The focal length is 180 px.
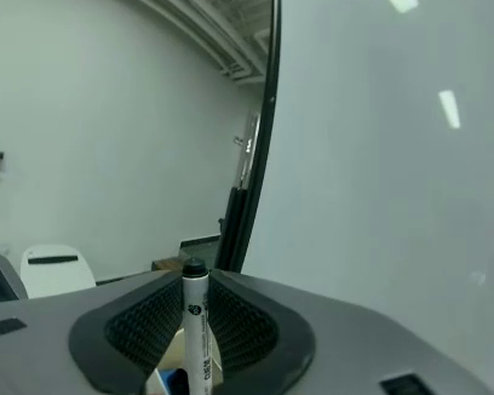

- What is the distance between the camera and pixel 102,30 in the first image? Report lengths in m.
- Looks like 0.732 m.
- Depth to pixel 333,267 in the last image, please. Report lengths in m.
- Around 0.158 m.
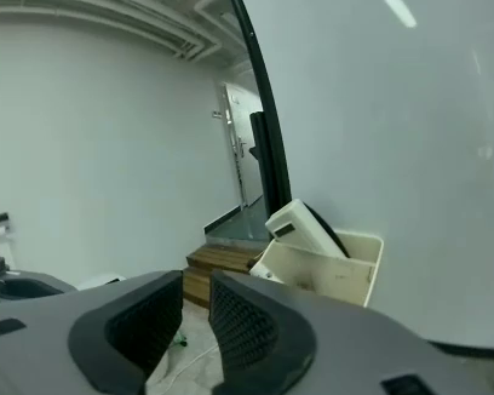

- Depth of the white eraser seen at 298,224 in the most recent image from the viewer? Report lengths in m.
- 0.206 m or so.
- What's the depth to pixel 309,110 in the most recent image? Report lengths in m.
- The camera is 0.212 m from pixel 309,110 in the most recent image.
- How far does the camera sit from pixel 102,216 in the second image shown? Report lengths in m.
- I'd estimate 1.047 m.
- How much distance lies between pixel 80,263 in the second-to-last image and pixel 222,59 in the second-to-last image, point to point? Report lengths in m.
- Somewhere around 2.384 m.
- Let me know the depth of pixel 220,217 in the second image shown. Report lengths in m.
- Approximately 2.334 m.
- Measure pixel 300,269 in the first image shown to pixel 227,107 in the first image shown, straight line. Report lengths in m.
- 2.346 m or so.
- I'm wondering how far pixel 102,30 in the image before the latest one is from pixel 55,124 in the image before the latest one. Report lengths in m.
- ~0.811 m
